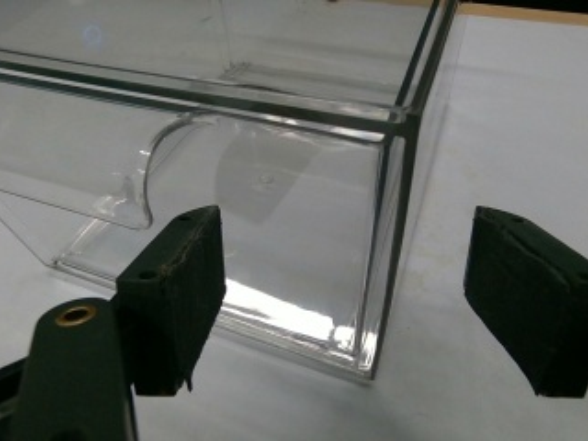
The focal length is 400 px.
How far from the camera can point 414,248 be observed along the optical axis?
0.18 meters

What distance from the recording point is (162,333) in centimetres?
7.0

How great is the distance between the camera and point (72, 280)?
0.19m

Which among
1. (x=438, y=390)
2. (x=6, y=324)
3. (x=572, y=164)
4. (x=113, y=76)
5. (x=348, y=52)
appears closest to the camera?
(x=113, y=76)

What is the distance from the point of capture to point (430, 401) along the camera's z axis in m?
0.14

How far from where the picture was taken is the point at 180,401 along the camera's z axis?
148 mm

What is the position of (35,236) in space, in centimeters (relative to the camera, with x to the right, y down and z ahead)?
(-11.2, 0.7, 17.8)

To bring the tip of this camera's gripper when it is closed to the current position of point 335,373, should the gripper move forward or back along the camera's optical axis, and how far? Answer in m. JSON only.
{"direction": "forward", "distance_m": 0.038}

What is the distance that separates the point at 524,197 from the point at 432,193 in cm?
4.6

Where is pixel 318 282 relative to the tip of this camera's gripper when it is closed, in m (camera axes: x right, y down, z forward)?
(-0.003, 0.021, 0.064)

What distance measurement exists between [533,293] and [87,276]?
182 millimetres

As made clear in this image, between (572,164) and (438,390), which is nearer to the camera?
(438,390)

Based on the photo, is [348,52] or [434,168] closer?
[434,168]

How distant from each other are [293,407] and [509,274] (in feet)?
0.31

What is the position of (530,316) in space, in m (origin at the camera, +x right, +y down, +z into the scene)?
(0.045, 0.018, 0.074)

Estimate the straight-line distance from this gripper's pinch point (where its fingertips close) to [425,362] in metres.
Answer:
0.07

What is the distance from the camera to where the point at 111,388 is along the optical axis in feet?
0.17

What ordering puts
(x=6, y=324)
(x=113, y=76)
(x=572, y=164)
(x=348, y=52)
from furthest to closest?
(x=348, y=52) → (x=572, y=164) → (x=6, y=324) → (x=113, y=76)

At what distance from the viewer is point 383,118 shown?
64mm

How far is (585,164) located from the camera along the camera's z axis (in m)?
0.21

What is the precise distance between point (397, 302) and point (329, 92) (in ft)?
0.53

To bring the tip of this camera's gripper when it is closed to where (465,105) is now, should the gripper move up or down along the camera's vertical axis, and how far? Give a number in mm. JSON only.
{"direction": "up", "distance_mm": 80}

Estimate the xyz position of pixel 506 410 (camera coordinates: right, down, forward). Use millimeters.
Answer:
(74, 67, 135)

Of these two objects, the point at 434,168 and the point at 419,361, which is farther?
the point at 434,168

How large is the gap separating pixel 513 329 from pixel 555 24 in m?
0.34

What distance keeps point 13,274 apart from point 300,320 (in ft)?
0.45

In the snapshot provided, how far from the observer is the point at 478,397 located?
139 millimetres
